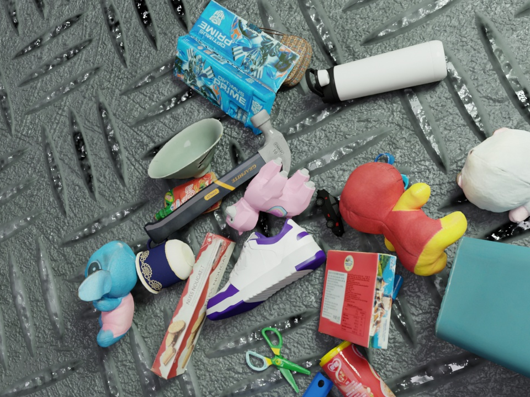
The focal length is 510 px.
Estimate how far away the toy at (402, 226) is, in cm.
81.8
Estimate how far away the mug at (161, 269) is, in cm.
97.6
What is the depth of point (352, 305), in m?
0.805
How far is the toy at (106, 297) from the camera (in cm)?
94.9
